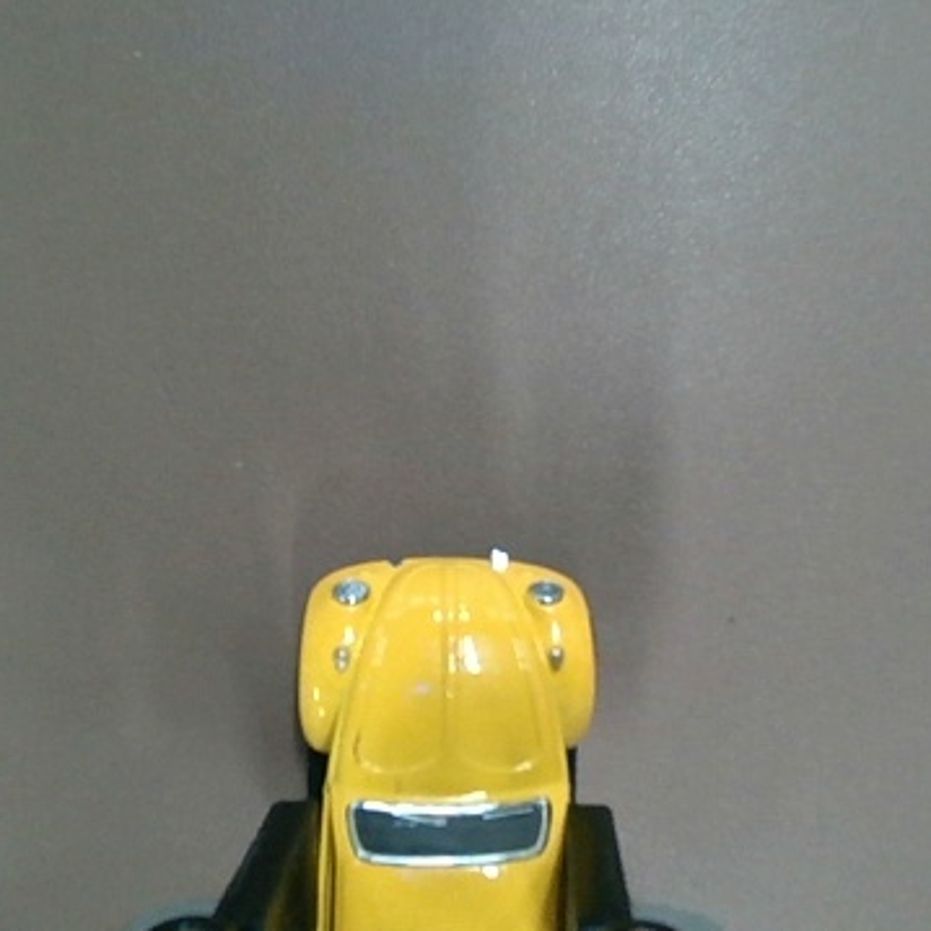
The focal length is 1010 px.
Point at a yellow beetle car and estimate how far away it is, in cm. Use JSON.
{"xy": [444, 667], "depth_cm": 14.2}
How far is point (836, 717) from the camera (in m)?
0.176
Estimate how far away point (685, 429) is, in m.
0.174
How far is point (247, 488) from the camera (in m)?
0.171
